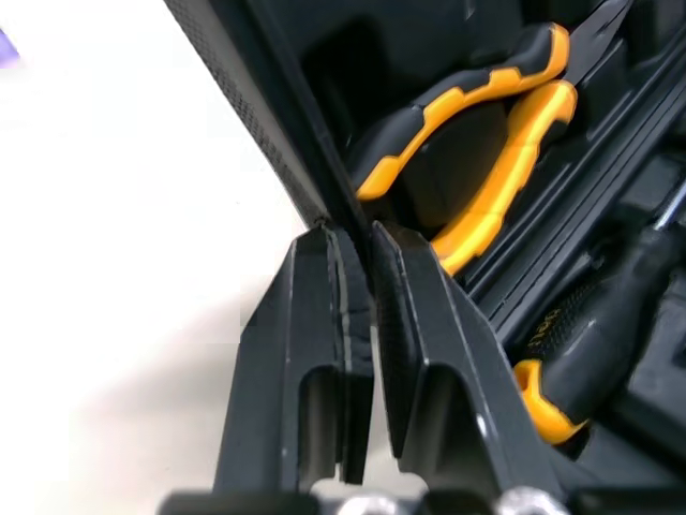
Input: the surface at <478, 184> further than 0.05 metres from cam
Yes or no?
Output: yes
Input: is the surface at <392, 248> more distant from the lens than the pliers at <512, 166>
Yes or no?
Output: no
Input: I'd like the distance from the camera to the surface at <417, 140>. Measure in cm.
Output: 9.7 centimetres
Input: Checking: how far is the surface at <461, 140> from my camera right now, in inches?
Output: 4.1 inches
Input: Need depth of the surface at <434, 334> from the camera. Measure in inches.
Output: 2.4 inches
